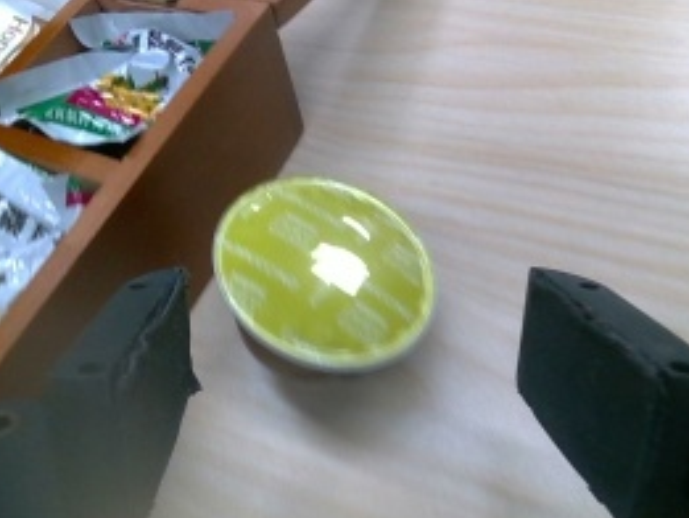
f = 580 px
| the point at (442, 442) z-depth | 0.144 m |
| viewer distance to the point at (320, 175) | 0.194 m |
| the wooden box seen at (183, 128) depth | 0.145 m |
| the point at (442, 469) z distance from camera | 0.140 m |
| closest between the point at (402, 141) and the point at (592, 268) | the point at (592, 268) |
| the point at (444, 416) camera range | 0.147 m |
